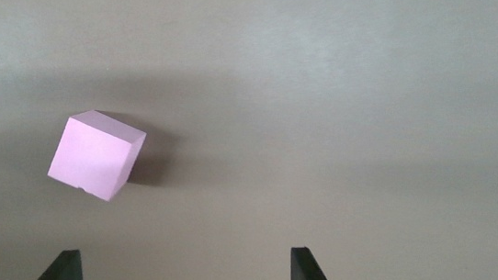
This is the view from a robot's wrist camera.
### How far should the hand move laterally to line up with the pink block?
left: 9.0 cm

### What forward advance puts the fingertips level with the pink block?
around 16.7 cm

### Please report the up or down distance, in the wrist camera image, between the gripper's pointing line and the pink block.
up: 1.9 cm

